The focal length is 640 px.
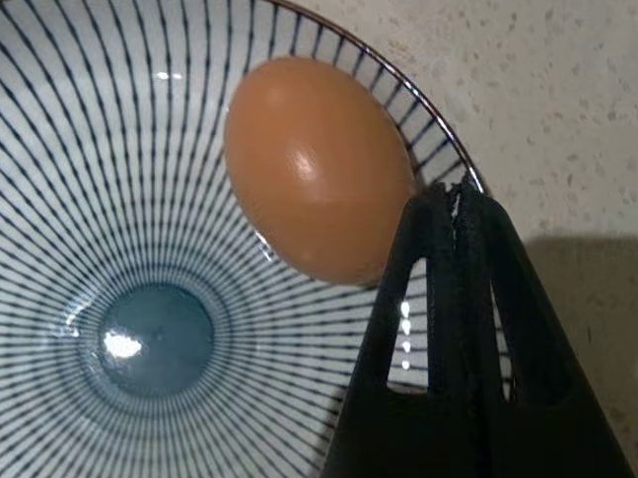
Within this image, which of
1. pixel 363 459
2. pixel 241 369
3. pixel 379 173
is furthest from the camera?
pixel 241 369

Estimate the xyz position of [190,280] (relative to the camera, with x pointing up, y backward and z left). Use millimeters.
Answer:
(-11, -179, 34)

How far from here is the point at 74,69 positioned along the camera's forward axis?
0.570 ft

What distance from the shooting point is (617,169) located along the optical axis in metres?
0.192

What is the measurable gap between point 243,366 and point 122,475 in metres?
0.041

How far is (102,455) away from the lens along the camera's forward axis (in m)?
0.173

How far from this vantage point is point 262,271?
7.05 inches

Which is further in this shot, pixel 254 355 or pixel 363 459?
pixel 254 355

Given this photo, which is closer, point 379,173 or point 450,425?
point 450,425

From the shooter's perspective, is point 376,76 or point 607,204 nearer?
point 376,76

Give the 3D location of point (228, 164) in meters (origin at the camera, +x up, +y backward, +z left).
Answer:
(0.019, -0.163, 0.022)

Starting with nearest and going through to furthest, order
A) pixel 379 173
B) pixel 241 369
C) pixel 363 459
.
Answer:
pixel 363 459, pixel 379 173, pixel 241 369

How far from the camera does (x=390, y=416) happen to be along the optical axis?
8.0cm

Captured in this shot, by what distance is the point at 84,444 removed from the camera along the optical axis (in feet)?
0.568

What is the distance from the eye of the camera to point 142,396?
6.88 inches

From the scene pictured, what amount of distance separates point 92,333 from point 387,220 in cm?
8.7

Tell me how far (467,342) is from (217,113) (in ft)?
0.375

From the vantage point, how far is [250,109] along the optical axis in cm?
15.6

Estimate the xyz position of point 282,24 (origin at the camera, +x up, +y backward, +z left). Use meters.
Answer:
(0.057, -0.169, 0.009)

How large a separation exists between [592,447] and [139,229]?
137mm

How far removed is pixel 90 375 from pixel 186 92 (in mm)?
80

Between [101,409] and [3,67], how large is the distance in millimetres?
92

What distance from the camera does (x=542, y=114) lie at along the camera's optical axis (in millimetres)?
194
